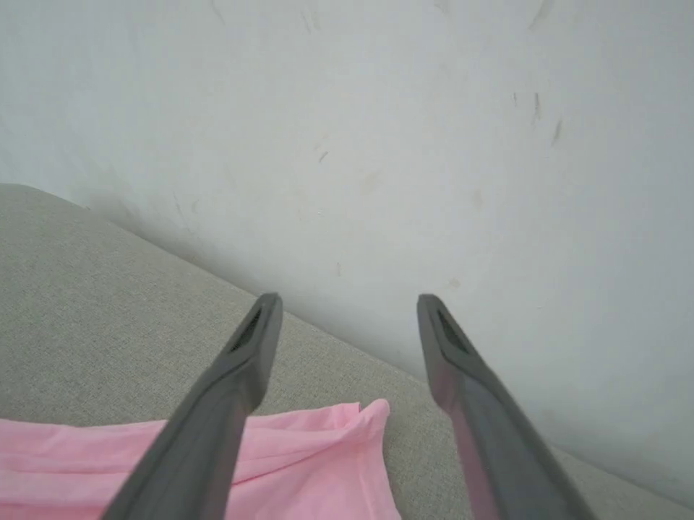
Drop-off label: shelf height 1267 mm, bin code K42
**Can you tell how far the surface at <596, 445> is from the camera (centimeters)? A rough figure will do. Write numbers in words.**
thirty-two centimetres

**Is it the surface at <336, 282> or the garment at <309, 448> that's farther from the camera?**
the surface at <336, 282>

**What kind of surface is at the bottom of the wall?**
A plain, grey-brown, finely textured surface.

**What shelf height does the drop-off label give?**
1267 mm

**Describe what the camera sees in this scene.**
Two dark gripper fingers reach in from the bottom of the view, spread apart. Below them, a piece of folded pink fabric lies on a plain grey-brown surface. Behind it is a pale wall with some scuffs and dark marks.

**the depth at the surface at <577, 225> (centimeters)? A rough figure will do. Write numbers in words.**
twenty-five centimetres

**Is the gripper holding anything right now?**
No, it looks empty.

